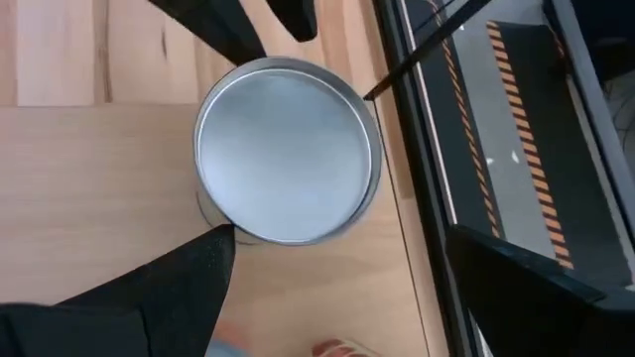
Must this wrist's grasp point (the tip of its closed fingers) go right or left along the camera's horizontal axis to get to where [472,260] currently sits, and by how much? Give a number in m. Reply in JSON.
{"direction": "right", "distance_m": 0.035}

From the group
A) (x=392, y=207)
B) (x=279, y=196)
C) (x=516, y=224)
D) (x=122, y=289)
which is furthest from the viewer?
(x=516, y=224)

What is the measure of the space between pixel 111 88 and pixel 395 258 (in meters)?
0.24

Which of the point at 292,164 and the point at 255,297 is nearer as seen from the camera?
the point at 292,164

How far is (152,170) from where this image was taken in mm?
189

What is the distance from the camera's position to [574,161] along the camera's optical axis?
1681 millimetres

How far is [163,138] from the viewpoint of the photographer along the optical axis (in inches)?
7.67

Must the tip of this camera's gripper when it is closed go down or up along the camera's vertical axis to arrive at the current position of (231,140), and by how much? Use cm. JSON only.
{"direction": "up", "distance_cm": 3.2}

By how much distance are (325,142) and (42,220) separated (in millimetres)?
158

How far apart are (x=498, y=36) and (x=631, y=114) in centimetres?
101.0

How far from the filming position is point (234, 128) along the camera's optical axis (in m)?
0.11

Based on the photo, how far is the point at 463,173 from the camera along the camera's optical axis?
1.41 metres

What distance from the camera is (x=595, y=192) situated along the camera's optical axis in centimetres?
168.0

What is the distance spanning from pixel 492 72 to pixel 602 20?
2.058ft

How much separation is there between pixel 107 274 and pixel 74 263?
0.02m

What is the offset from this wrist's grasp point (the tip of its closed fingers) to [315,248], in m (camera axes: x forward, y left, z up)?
(0.103, 0.011, -0.026)

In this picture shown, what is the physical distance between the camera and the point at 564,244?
1.52 metres

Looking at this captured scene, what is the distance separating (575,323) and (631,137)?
2.59 m

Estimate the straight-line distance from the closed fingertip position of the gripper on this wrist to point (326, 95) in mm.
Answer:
54

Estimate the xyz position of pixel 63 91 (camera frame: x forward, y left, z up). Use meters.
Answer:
(0.218, 0.172, 0.061)

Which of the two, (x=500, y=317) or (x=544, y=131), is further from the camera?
(x=544, y=131)

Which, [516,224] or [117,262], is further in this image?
[516,224]

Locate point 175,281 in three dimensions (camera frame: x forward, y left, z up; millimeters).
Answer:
(68, 30, -21)

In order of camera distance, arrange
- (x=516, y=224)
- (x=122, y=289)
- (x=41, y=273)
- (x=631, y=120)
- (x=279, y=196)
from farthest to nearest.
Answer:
(x=631, y=120) > (x=516, y=224) > (x=41, y=273) > (x=279, y=196) > (x=122, y=289)

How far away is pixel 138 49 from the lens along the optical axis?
242mm

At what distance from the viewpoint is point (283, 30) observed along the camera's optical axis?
0.29 metres

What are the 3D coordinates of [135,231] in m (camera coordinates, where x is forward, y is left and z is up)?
(0.179, 0.101, -0.028)
